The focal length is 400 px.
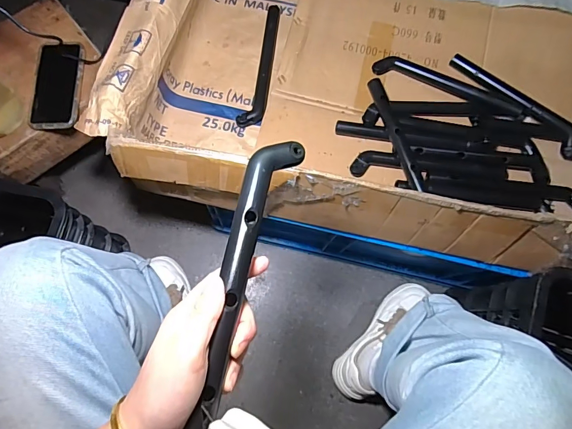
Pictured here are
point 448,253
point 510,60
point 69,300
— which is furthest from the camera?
point 510,60

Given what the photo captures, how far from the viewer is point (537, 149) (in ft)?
2.197

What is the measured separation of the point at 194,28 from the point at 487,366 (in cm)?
66.3

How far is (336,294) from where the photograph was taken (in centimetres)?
84.0

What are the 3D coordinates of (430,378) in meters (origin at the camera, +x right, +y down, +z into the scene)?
(0.152, 0.172, 0.443)

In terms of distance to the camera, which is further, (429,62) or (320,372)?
(320,372)

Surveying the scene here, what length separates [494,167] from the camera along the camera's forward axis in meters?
0.641

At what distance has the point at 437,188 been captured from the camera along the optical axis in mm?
634

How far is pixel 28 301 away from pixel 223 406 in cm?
50.2

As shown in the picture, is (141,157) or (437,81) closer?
(141,157)

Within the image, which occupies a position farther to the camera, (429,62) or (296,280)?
(296,280)

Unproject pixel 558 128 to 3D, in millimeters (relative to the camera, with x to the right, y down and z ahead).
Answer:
(428, -137, 648)

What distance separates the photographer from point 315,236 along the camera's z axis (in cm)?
82.9

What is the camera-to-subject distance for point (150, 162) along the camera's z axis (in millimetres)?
519

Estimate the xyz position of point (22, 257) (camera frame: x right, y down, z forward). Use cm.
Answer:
(-25.9, 4.2, 37.7)

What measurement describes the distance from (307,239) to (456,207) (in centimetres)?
35.6

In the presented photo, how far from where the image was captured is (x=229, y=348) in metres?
0.300

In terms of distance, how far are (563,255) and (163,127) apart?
626mm

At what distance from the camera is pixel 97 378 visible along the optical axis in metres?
0.398

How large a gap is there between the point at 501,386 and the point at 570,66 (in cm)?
57.7

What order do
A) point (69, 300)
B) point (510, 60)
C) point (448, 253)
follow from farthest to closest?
1. point (510, 60)
2. point (448, 253)
3. point (69, 300)

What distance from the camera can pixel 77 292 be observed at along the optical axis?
0.400m

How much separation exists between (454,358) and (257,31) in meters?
0.609
